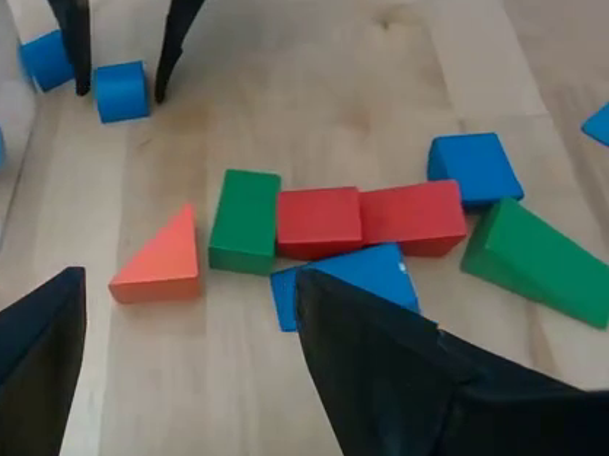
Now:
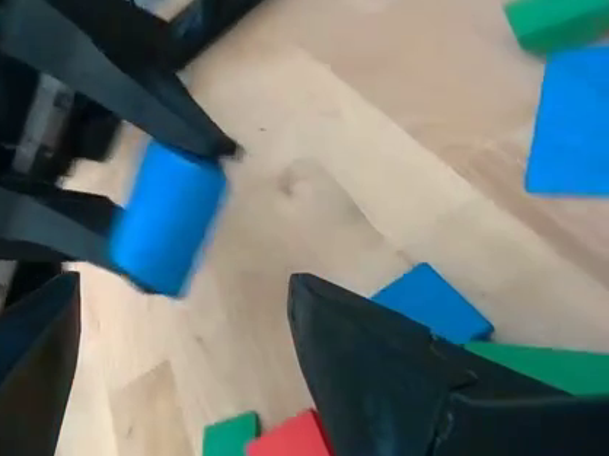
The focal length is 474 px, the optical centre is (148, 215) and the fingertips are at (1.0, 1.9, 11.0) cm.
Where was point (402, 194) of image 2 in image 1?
[485, 82]
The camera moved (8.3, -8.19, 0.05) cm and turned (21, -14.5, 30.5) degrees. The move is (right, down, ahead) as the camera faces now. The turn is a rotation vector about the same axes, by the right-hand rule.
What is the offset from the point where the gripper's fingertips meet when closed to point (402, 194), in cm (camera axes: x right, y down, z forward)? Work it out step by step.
Match in image 1: (485, 82)
Lens distortion: small
Without the rotation = (485, 82) rotated by (-21, 14.5, -30.5) degrees = (558, 44)
Disparity in x = 558 - 402 = 156 px
Pixels from centre = 558 - 148 = 410 px
Depth = (focal length * move right - pixels from centre * move ahead) / disparity = (474 * 8.3 - 410 * 0.05) / 156 = (3934.2 - 20.5) / 156 = 3913.7 / 156 = 25.1 cm
Right of the camera ~ 13.6 cm
Down from the camera ~ -1.1 cm
Offset = (right, down, depth) - fingertips = (13.6, -1.1, 25.1) - (1.0, 1.9, 11.0) = (12.6, -3.0, 14.1) cm
Between the fingers? no
